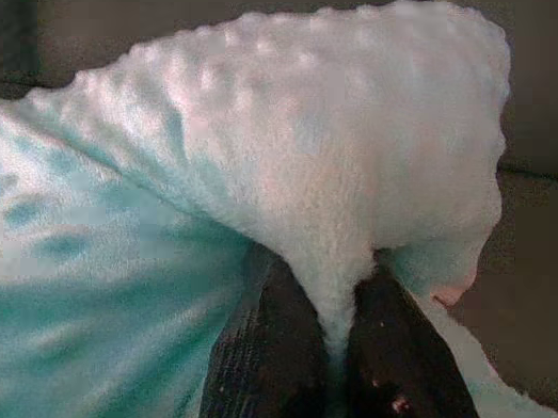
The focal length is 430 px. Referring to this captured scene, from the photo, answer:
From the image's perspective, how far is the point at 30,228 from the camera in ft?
0.348

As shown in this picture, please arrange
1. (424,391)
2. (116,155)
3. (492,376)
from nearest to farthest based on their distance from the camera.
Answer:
(424,391) < (492,376) < (116,155)

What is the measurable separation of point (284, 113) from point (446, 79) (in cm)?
5.2

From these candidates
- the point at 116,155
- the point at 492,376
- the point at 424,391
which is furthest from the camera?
the point at 116,155

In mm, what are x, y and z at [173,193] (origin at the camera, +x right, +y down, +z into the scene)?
(-24, -3, 97)

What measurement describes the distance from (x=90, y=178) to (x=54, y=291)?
3.2cm

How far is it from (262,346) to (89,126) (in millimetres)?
89

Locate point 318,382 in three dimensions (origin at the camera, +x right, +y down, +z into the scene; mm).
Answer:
(6, 25, 62)

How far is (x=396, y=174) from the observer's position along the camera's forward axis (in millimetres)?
86

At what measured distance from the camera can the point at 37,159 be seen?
12.2 cm

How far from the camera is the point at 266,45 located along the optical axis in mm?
124

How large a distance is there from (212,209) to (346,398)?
45 mm

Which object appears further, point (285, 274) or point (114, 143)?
point (114, 143)

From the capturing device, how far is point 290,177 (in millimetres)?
75

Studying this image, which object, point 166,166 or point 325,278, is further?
point 166,166

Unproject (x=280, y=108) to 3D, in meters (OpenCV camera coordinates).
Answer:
(0.000, -0.020, 0.086)

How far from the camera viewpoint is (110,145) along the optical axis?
0.112 meters

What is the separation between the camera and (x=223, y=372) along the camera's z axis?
0.061m

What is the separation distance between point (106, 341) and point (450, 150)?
87mm

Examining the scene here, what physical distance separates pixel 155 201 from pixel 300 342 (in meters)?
0.054

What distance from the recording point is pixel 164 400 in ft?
0.269

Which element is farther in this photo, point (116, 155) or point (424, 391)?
point (116, 155)

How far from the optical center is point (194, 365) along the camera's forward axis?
0.283ft
